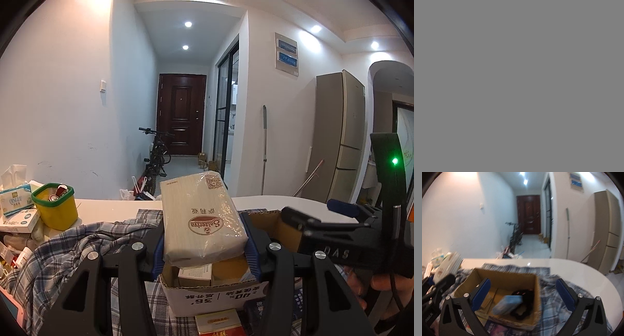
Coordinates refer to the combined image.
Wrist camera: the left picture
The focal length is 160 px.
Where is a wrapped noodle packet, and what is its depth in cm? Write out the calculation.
Location: (203, 220)
Opposite edges: (164, 227), (237, 211)
Size in the image = √((237 − 164)² + (227 − 211)²) = 75 px
Real size ≈ 4.9 cm
Depth = focal length × real size / size in the image = 160 × 4.9 / 75 = 10.5 cm
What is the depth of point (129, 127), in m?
1.77
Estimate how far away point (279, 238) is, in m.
0.26
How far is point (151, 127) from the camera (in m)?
3.22
